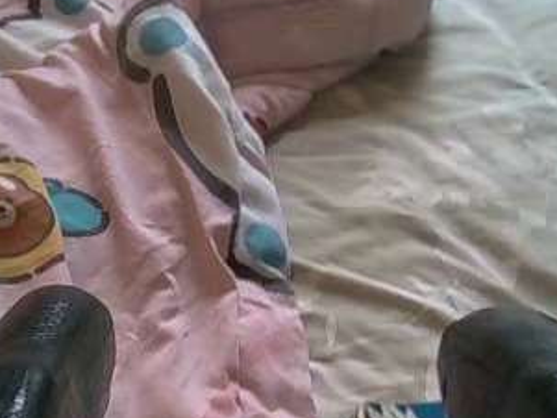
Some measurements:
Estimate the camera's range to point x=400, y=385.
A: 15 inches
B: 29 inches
A
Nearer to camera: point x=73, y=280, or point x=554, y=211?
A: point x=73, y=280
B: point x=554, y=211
A
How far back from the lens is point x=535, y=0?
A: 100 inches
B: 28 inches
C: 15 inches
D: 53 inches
B
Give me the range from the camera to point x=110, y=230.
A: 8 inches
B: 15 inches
B
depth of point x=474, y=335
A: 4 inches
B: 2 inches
A
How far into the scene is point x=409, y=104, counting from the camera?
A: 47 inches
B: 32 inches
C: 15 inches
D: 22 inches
D
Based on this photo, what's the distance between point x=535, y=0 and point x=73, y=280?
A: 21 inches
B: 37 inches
A
